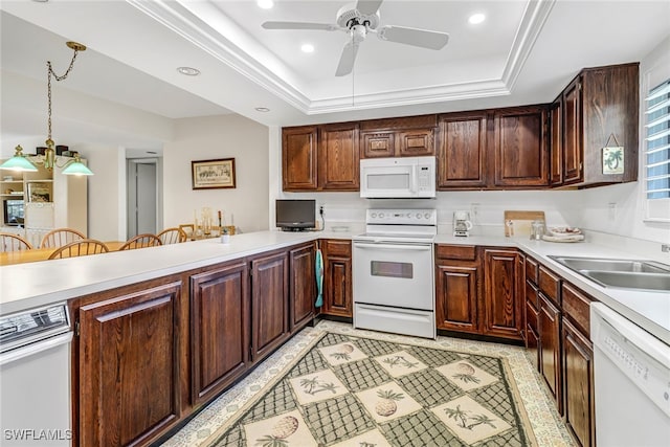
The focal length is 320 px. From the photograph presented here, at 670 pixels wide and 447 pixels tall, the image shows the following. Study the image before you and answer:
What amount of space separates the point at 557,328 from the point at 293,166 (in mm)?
2981

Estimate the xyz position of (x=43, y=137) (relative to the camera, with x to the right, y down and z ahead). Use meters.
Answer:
(-5.00, -1.47, 5.55)

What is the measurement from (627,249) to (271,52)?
119 inches

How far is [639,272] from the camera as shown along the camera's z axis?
1.75 meters

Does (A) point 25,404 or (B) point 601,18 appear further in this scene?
(B) point 601,18

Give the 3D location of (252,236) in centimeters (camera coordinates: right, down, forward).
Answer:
(-82, 13, 325)

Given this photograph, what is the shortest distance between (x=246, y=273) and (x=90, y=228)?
5198 mm

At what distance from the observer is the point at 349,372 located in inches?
95.5

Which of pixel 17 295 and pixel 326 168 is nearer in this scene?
pixel 17 295

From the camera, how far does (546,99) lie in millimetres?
2863

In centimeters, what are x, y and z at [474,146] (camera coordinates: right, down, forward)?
(138, -76, 319)

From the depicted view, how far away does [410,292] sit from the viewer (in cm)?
306

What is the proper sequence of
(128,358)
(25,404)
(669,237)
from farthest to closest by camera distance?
(669,237), (128,358), (25,404)

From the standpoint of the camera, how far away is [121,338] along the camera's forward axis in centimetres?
143

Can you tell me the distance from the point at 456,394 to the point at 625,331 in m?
1.34

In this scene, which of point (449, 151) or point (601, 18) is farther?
point (449, 151)

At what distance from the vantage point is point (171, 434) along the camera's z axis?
173 cm

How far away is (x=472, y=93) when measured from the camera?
2.83m

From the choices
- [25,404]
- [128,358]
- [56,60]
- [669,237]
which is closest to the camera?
[25,404]

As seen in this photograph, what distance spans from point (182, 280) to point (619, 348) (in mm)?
1908

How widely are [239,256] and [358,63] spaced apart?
2072 millimetres

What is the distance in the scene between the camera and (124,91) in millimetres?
3764

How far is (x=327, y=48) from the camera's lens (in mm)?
2650
